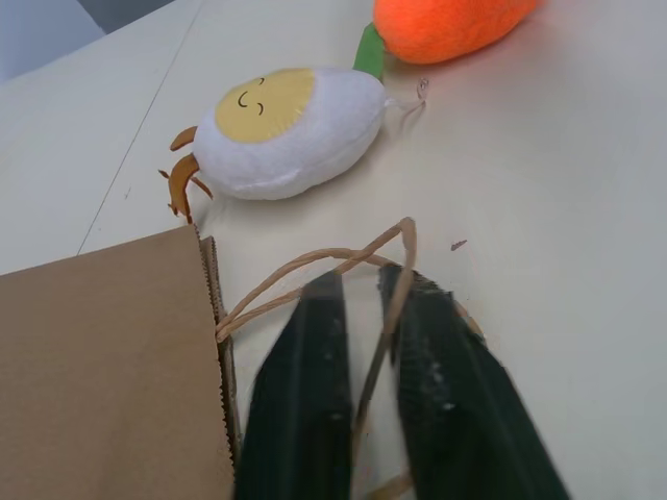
Query: Camera-to-pixel (388, 328) range? Tell me briefly.
Result: Roughly 78 mm from the viewpoint.
Query: Using depth, how far is pixel (406, 296) from pixel (271, 119)? Tell me briefly.
Result: Estimated: 119 mm.
Query: please estimate depth for pixel (406, 296)
Tell me briefly.
Result: 78 mm, roughly.
Query: Checking: how far is pixel (271, 119) from my camera right now? Answer in a sentence.
Result: It's 171 mm away.
Query: What is the direct line distance between pixel (263, 185) and pixel (454, 240)? Tell me briefly.
Result: Straight line: 82 mm.
Query: Guess how far pixel (454, 240) is from the lens. Tell me briefly.
Result: Roughly 157 mm.
Query: Distance of pixel (263, 185) from camera < 80 mm?
Result: No.
